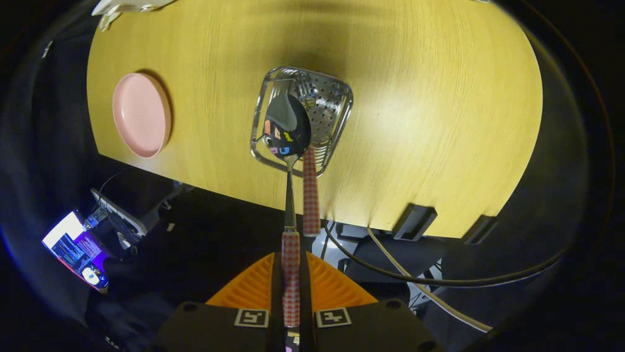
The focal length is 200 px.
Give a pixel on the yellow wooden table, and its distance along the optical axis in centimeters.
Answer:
(437, 99), 20.7 centimeters

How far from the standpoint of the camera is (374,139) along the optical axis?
25.7cm

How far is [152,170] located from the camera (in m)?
0.398

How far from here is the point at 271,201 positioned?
0.363 m

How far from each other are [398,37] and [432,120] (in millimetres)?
128

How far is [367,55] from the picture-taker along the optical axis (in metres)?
0.196

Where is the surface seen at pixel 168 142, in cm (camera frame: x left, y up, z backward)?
(28.8, 7.9, -33.3)

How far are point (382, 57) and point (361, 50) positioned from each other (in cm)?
2.7

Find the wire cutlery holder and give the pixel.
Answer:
[329,107]

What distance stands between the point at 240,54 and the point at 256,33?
0.041m

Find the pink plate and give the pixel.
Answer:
[140,114]

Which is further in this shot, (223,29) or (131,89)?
(131,89)

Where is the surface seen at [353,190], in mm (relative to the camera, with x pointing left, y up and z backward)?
(-64, -26, -311)

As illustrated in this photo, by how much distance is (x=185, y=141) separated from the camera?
12.80 inches

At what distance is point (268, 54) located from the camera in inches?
8.48

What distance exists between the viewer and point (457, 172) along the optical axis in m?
0.256

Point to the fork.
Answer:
(311, 189)

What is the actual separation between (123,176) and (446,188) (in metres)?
1.405

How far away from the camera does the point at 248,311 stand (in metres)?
0.060

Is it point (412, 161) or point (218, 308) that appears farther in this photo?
point (412, 161)

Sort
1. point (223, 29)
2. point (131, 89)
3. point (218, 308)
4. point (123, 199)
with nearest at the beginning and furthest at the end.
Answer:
point (218, 308) < point (223, 29) < point (131, 89) < point (123, 199)
